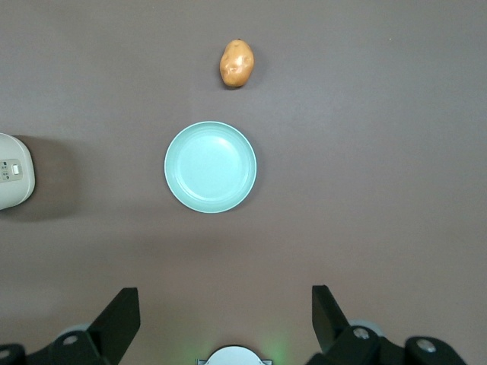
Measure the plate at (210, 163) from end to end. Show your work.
Actual size ≈ 19.6 cm
Edge pixels: (164, 166), (256, 166)
Apparent size = 256 - 164 = 92 px
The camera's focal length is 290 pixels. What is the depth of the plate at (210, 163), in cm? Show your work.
Distance from the camera = focal length · actual size / apparent size = 290 · 19.6 / 92 = 61.8 cm
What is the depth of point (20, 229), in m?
0.665
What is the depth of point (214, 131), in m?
0.631
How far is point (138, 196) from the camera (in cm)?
66.0
